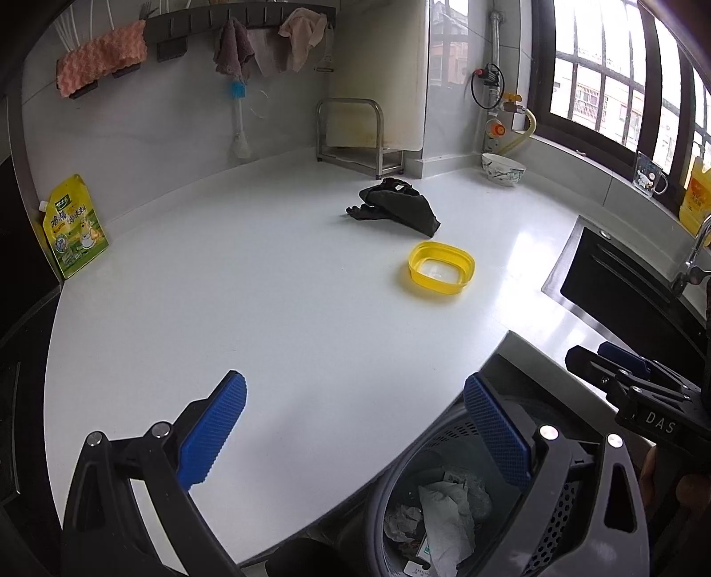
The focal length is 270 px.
Question: Please report how much more distance separates the camera from point (345, 182) than from point (503, 324).
Answer: approx. 0.266 metres

Question: What's the distance to point (238, 150) from the camera position?
Answer: approx. 0.482 metres

Question: Find which of point (430, 324) and point (327, 373) lies farther from the camera.
Answer: point (430, 324)

Question: quick check: point (378, 65) or point (275, 93) closer to cam?
Answer: point (378, 65)

